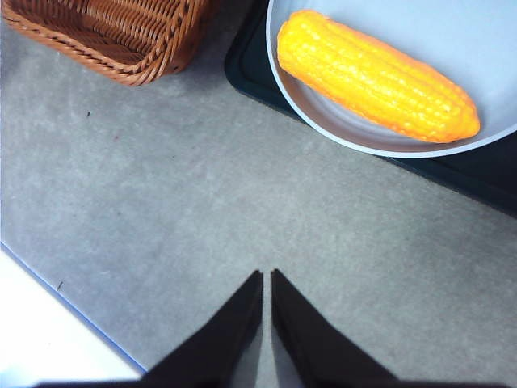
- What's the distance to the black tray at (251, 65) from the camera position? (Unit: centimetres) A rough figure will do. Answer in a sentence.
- Seen from the camera, the black tray at (251, 65) lies at a depth of 29 cm.
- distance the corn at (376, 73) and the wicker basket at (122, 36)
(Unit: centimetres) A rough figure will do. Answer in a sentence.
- Between the corn at (376, 73) and the wicker basket at (122, 36), the distance is 23 cm.
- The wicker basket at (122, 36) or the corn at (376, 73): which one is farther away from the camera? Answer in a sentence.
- Of the two, the wicker basket at (122, 36) and the corn at (376, 73), the farther is the wicker basket.
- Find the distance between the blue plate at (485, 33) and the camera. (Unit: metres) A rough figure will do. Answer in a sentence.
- The blue plate at (485, 33) has a depth from the camera of 0.23 m.
